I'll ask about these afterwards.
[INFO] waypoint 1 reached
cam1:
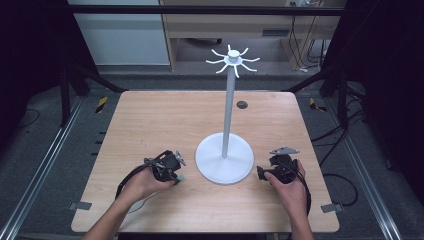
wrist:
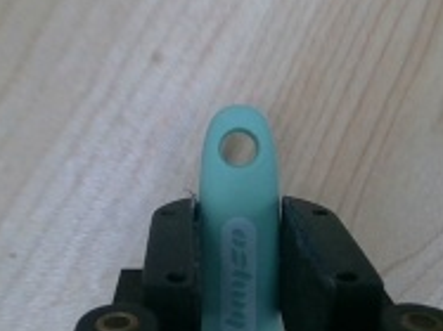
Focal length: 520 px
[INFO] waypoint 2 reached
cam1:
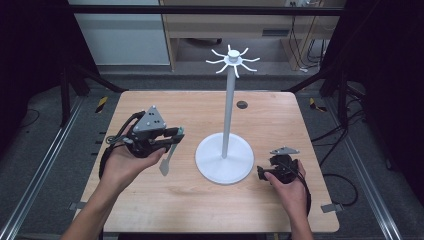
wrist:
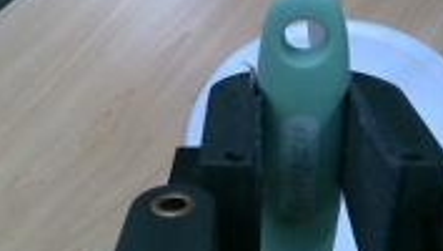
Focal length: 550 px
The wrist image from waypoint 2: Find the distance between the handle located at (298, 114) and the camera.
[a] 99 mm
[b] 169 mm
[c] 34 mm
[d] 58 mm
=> [a] 99 mm
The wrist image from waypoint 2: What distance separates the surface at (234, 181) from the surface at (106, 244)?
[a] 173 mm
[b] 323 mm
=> [b] 323 mm
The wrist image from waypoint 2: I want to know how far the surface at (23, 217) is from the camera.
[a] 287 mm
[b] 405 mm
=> [b] 405 mm
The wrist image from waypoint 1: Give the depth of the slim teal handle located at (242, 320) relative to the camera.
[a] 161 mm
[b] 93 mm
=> [b] 93 mm
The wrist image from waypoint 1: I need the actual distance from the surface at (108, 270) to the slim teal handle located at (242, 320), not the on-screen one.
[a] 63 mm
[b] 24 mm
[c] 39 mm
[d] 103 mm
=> [c] 39 mm
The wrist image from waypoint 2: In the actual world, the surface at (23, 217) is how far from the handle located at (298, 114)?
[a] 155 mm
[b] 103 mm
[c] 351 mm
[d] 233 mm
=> [c] 351 mm
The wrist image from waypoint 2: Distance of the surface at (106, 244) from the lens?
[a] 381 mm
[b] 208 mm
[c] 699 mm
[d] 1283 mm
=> [a] 381 mm
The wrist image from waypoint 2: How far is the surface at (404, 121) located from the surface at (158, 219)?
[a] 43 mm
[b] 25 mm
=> [a] 43 mm
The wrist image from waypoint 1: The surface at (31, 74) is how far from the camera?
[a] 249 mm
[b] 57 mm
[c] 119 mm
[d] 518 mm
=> [c] 119 mm
